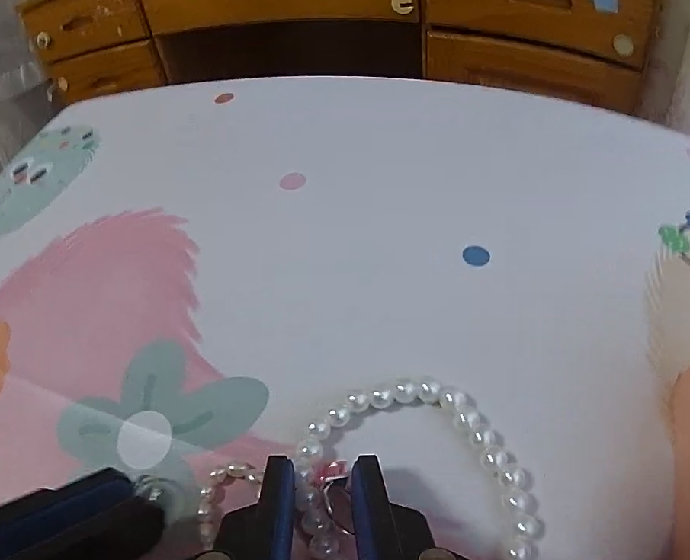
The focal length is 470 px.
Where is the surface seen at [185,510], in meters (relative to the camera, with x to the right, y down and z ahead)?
(-0.048, 0.068, 0.123)

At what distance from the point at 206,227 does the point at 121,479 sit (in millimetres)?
120

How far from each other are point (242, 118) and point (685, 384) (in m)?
0.257

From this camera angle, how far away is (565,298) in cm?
16.1

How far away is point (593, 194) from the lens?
19.7cm

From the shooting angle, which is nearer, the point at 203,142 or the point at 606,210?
the point at 606,210

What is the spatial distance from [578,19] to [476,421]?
2.239 feet

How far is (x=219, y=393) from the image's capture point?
0.149 metres

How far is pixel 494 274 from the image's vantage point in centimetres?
17.1

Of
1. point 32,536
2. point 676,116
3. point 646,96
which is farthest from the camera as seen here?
point 646,96

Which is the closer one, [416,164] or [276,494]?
[276,494]

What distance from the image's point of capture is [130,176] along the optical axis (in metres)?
0.241

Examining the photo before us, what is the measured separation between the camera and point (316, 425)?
0.137 metres

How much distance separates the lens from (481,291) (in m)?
0.166

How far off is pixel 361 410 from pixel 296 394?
0.071 feet

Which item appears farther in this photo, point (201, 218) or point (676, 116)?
point (676, 116)

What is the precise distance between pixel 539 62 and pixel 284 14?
416 mm

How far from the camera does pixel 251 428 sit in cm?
14.0

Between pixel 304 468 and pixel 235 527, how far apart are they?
4.6 cm

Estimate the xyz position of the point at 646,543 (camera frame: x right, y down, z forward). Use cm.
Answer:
(9.2, 7.3, 10.2)

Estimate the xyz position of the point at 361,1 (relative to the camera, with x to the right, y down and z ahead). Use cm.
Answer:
(3.3, -44.7, 65.2)

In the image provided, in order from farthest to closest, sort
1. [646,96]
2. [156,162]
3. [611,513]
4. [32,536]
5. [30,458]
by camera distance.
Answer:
[646,96] > [156,162] > [30,458] > [611,513] > [32,536]

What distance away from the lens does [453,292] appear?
167mm
